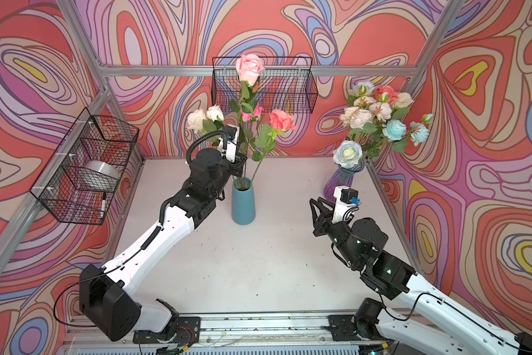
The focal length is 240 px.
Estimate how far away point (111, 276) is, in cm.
41.2
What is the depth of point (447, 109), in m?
0.803
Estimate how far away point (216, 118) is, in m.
0.742
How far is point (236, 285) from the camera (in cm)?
84.9
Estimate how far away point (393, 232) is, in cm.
98.1
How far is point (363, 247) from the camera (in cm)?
50.4
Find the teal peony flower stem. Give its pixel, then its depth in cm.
(395, 130), 79.6 cm
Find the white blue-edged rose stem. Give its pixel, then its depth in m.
(348, 153), 0.720 m
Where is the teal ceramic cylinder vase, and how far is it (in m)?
(243, 212), 0.991 m
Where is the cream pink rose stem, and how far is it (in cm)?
(400, 104), 83.2 cm
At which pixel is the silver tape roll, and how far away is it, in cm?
(107, 176), 71.6 cm
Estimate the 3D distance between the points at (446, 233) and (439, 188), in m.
0.149
